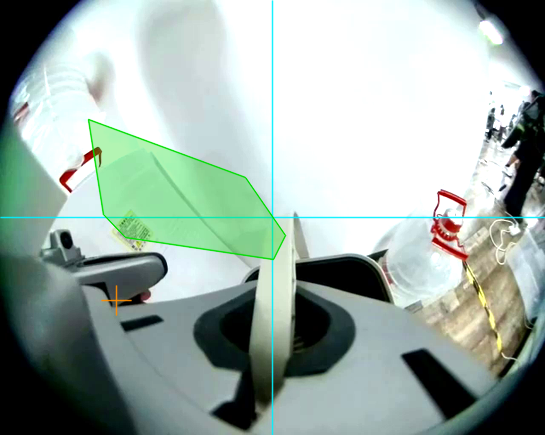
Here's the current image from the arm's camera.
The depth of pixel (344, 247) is 511 millimetres.
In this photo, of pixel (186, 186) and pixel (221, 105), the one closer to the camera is pixel (221, 105).
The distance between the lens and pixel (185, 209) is 306 millimetres.
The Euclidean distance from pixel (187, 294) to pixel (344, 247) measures 582 millimetres.
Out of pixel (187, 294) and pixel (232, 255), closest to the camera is pixel (187, 294).
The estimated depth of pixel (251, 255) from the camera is 514 millimetres.
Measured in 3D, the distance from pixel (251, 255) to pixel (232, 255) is 80 millimetres.
